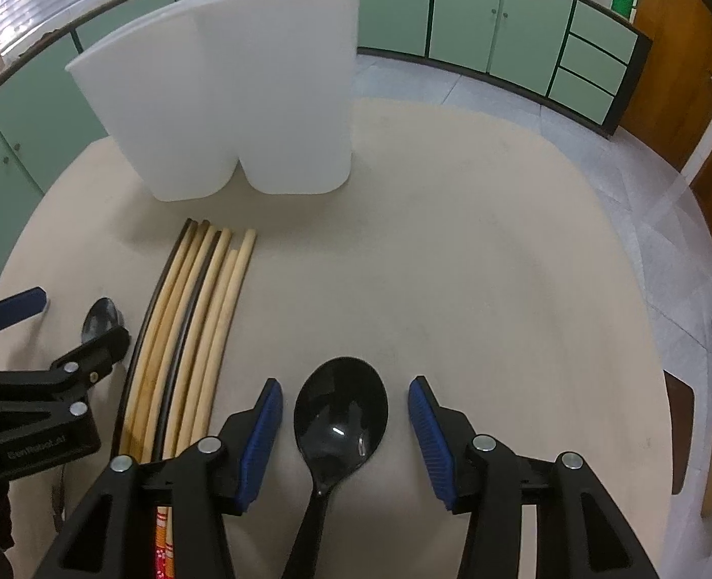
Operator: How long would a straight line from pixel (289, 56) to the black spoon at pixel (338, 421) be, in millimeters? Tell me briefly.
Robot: The distance of pixel (289, 56) from the black spoon at pixel (338, 421) is about 138 mm.
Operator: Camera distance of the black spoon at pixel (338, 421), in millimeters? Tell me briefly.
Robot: The range from the camera to the black spoon at pixel (338, 421) is 106 mm.
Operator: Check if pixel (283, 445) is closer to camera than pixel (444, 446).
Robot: no
